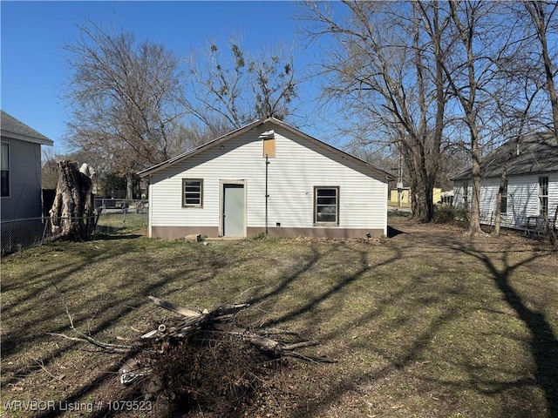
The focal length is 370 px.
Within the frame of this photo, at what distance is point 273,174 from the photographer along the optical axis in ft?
49.0

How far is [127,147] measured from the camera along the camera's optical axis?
29.3 m

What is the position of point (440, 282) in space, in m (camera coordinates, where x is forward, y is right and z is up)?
(8.29, 3.60, -1.64)

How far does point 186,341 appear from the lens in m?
3.56

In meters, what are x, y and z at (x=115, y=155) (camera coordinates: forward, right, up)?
(30.09, -13.22, 4.34)

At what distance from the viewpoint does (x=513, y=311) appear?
6461mm

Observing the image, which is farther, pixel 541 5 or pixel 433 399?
pixel 541 5

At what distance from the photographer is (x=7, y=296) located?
21.7 ft

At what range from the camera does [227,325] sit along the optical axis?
3975 mm

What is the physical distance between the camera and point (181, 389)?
3334 millimetres

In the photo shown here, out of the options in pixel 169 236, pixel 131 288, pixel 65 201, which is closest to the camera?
pixel 131 288

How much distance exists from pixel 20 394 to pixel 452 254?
11.4 metres

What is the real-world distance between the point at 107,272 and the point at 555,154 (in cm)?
1919

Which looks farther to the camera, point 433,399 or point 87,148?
point 87,148

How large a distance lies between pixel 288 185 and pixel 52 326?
10558mm

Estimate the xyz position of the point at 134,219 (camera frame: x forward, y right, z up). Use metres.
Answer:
(21.62, -8.39, -0.63)

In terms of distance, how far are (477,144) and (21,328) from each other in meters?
16.7

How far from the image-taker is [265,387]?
12.2ft

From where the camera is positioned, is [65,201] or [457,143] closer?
[65,201]

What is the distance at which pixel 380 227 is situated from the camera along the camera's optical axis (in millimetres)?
15094

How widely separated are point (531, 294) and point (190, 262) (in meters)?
7.89

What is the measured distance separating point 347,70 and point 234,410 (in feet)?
62.6

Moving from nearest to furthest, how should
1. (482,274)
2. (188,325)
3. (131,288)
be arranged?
(188,325), (131,288), (482,274)
